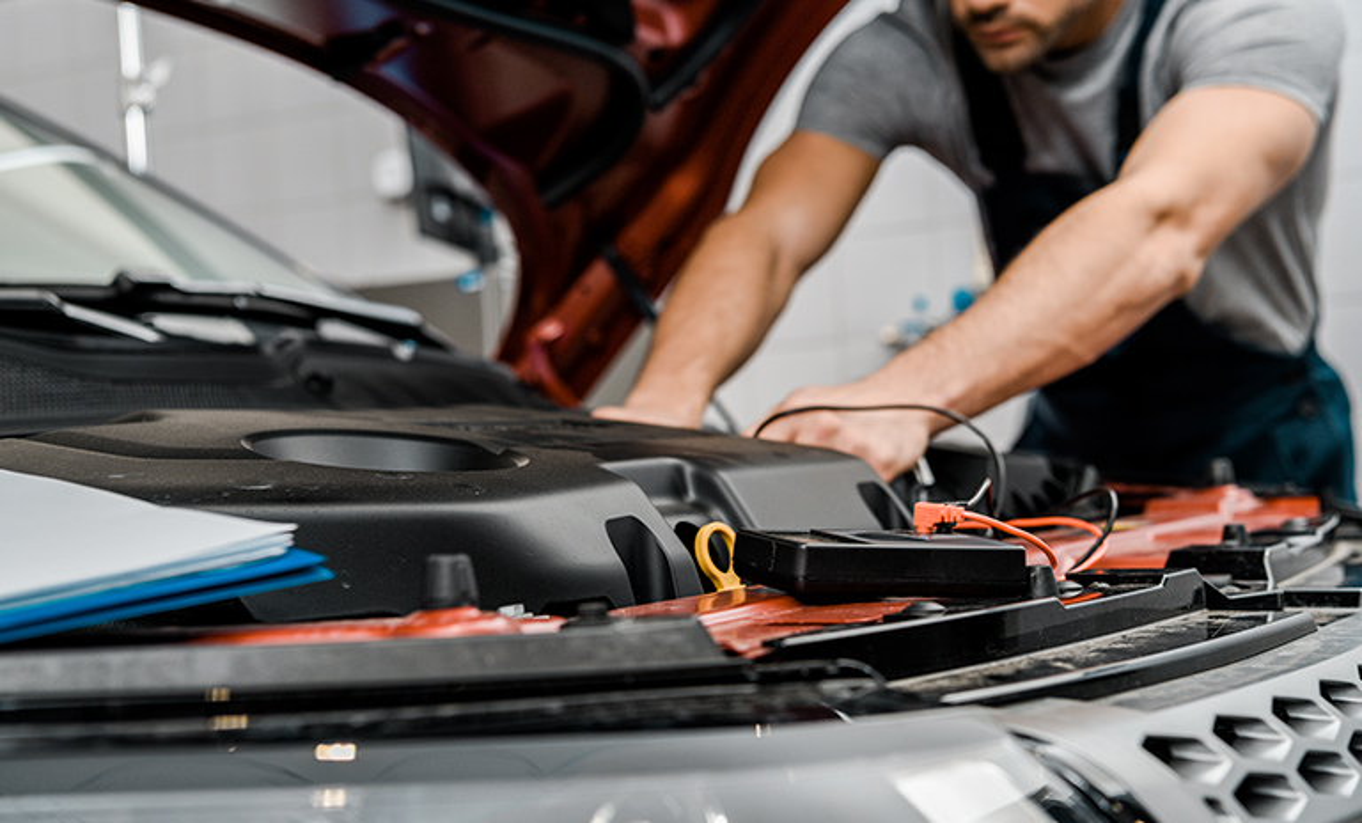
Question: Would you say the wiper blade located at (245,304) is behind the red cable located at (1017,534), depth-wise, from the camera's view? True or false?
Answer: True

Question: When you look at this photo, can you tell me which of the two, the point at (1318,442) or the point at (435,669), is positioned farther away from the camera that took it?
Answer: The point at (1318,442)

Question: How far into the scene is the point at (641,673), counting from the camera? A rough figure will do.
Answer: 0.9 meters

